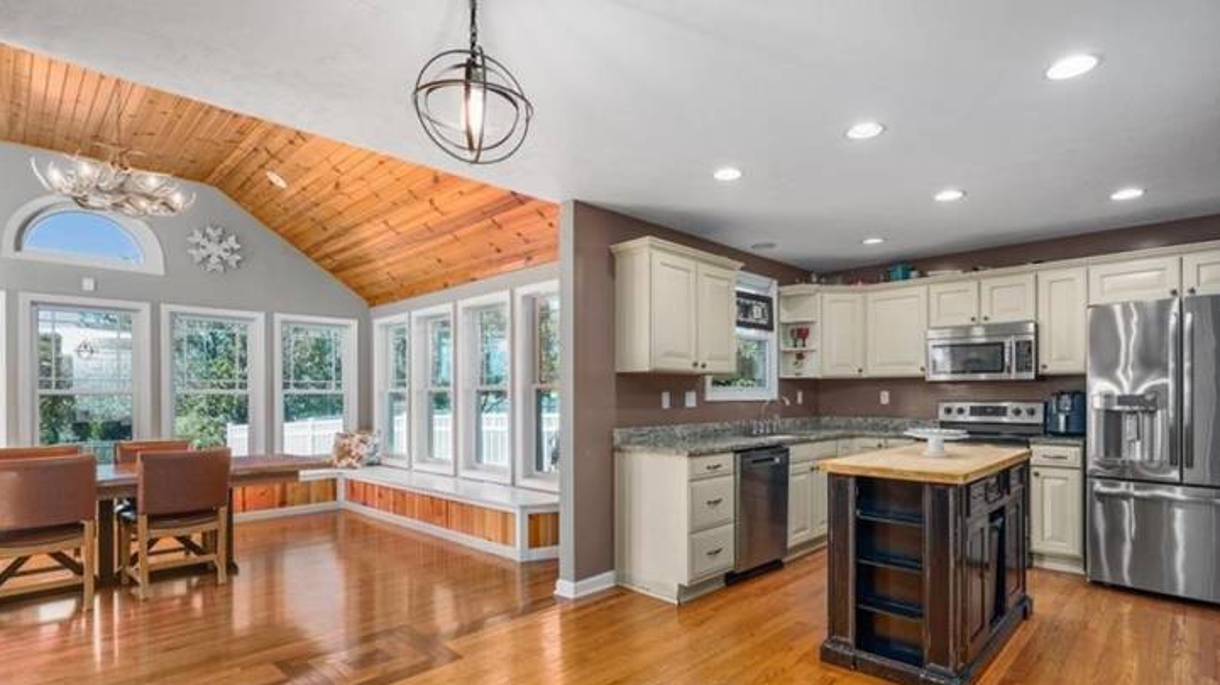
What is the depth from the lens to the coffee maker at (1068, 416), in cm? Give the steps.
Opposite edges: (1065, 390), (1065, 437)
Physical span across the line of sight ≈ 33.1 cm
Span in the image = 437 - 390 = 47 px
Focal length ≈ 620 px
Depth = focal length · physical span / span in the image = 620 · 33.1 / 47 = 436.6 cm
